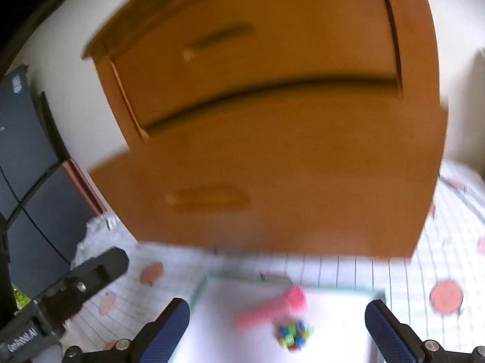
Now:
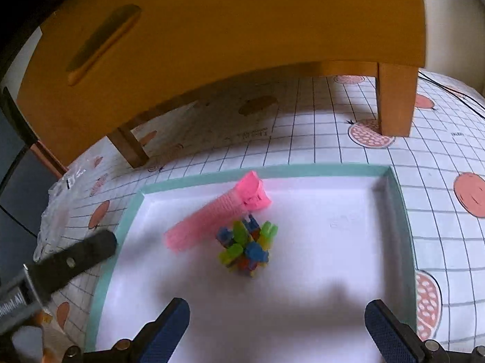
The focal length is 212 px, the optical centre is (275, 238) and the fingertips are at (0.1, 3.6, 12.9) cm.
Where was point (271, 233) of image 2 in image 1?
[310, 331]
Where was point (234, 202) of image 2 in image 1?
[286, 307]
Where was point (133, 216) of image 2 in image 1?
[201, 294]
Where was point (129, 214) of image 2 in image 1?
[197, 291]
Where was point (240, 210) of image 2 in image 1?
[288, 311]
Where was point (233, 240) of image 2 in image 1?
[288, 332]
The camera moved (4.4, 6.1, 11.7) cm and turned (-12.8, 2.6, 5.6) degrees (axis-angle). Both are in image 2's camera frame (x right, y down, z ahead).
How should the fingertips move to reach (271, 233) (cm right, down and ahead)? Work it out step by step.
Match in image 1: (310, 331)
Lens distortion: too large to triangulate
Depth by eye ≈ 14.9 cm
Right of the camera = (x - centre x) · depth / focal length = (271 - 275) · 14.9 / 212 = -0.3 cm
Down from the camera = (y - centre y) · depth / focal length = (233 - 238) · 14.9 / 212 = -0.4 cm
From the fingertips = (right, down, depth) - fingertips = (-0.3, -0.4, 14.9) - (0.1, 3.6, 12.9) = (-0.4, -4.0, 2.0) cm
Is that point where the fingertips would close? no
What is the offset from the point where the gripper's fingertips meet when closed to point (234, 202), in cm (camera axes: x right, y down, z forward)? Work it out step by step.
Match in image 1: (286, 307)
Lens distortion: too large to triangulate
Depth by eye ≈ 17.9 cm
Right of the camera = (x - centre x) · depth / focal length = (234 - 275) · 17.9 / 212 = -3.5 cm
Down from the camera = (y - centre y) · depth / focal length = (202 - 238) · 17.9 / 212 = -3.0 cm
From the fingertips = (right, down, depth) - fingertips = (-3.5, -3.0, 17.9) - (0.1, 3.6, 12.9) = (-3.6, -6.6, 5.0) cm
Is that point where the fingertips would close? no
